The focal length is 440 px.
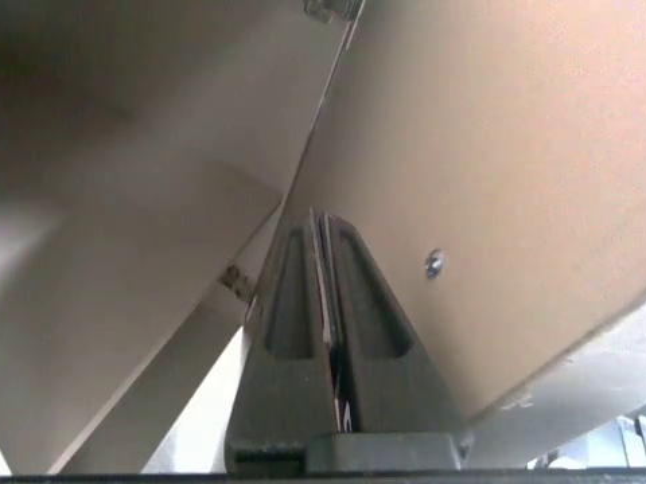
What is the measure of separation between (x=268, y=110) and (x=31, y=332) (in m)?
0.29

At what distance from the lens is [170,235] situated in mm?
398

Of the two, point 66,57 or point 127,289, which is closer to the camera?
point 127,289

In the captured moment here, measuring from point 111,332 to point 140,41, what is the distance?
0.31m

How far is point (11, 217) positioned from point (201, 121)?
0.704ft

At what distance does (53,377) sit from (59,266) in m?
0.10

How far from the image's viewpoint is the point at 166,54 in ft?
1.46

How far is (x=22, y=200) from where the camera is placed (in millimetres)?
366

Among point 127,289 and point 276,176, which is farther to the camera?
point 276,176

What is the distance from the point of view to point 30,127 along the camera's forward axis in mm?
435

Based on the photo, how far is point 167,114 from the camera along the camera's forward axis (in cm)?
48.6

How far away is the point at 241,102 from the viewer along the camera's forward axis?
44.9 cm

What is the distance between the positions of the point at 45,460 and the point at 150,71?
38.6 centimetres

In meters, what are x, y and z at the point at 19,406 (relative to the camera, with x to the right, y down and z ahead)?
(-0.192, 0.104, 0.257)

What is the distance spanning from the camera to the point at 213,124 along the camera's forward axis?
475 mm

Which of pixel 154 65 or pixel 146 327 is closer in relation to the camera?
pixel 146 327

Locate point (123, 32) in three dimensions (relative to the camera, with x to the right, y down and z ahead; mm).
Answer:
(-213, -223, 446)

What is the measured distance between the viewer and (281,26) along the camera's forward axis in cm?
39.3

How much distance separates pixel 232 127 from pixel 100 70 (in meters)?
0.17

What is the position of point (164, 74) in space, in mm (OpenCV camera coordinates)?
(-171, -181, 458)

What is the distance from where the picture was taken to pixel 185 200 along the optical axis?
0.44 metres
